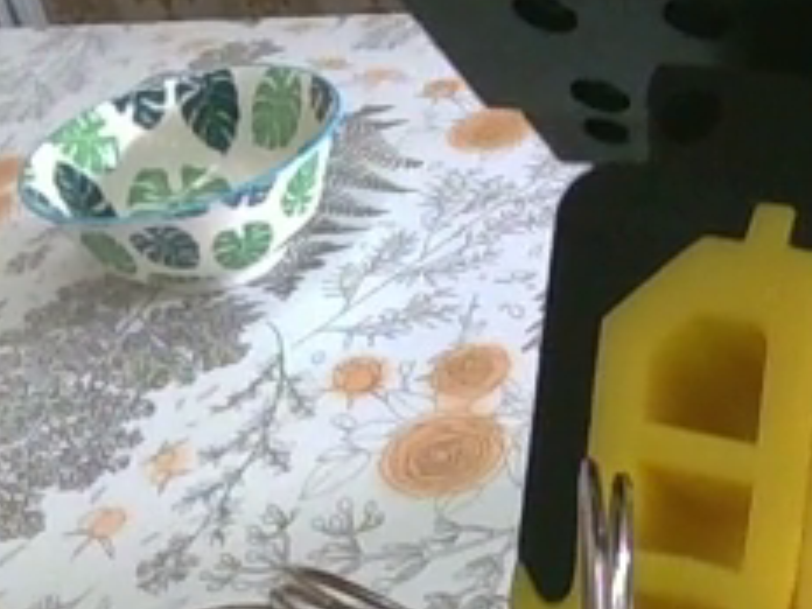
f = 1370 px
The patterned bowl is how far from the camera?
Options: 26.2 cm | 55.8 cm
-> 55.8 cm
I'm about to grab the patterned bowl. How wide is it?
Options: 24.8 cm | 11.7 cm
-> 11.7 cm
